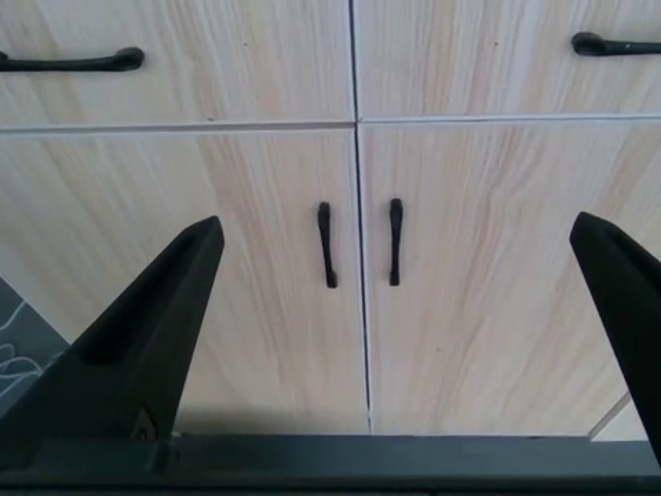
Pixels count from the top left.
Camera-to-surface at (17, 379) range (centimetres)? 121.4
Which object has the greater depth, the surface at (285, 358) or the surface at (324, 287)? surface at (285, 358)
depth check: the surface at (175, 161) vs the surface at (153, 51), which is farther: surface at (175, 161)
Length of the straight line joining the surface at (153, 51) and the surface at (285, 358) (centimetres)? 52.8
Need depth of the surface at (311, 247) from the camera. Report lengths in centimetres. 52.0
